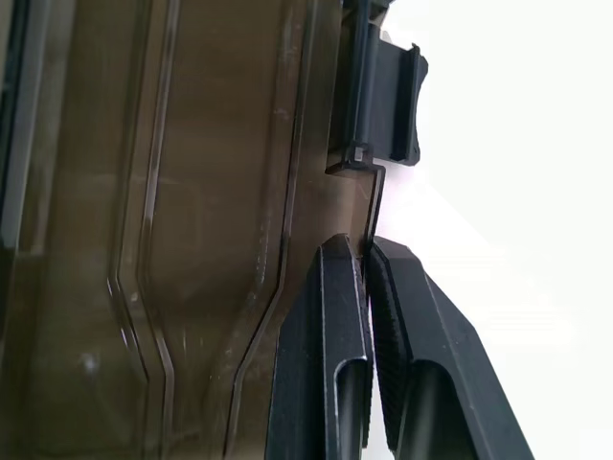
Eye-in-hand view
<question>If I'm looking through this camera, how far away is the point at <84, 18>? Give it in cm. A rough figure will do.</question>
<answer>8 cm</answer>
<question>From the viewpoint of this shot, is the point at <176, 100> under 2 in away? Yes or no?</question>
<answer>no</answer>
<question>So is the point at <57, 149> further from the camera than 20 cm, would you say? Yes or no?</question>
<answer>no</answer>
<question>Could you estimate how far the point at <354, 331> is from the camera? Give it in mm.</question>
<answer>64 mm</answer>
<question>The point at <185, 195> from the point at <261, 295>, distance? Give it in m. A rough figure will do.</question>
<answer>0.03 m</answer>
